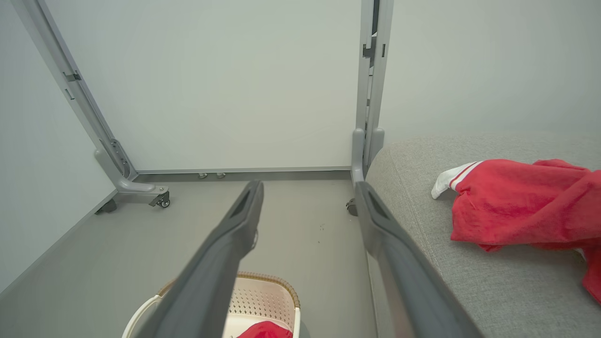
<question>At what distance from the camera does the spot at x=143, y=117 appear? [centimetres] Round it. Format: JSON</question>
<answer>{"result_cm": 85}</answer>
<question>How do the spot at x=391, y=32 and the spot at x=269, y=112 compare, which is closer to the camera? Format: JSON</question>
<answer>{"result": "spot at x=391, y=32"}</answer>
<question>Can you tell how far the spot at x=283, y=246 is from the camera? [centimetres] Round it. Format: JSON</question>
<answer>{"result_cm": 71}</answer>
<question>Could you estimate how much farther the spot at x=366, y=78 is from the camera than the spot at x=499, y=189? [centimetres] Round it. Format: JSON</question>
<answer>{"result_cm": 47}</answer>
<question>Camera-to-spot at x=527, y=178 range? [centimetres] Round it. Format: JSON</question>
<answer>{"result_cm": 23}</answer>
